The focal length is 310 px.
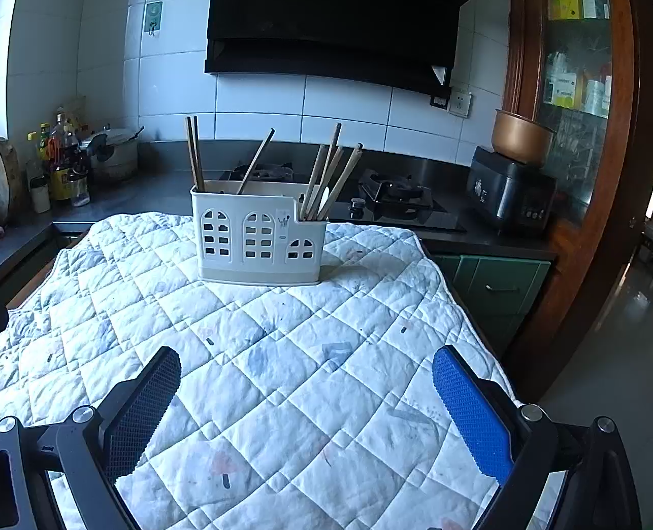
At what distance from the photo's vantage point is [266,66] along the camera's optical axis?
902 mm

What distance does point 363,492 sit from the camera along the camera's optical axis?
21.8 cm

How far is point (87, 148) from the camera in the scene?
2.278 feet

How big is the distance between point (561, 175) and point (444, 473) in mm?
1140

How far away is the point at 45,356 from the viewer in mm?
262

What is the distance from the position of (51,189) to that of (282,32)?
91.8 centimetres

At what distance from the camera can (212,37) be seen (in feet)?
2.619

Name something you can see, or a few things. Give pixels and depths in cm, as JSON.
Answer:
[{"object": "holder", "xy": [260, 241], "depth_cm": 43.5}]

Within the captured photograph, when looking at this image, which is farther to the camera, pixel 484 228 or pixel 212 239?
pixel 484 228

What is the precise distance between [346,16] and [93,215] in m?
1.011

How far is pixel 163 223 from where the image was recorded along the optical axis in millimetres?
612

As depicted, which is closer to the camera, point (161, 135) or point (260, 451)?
point (260, 451)

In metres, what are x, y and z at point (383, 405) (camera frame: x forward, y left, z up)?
(0.307, -0.063, -0.150)

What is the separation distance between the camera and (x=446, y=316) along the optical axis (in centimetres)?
44.9

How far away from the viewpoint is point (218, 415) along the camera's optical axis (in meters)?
0.268

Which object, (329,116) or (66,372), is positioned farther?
(329,116)

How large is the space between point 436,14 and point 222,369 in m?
1.244

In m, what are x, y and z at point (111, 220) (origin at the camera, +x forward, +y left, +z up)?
(0.603, 0.499, 0.105)
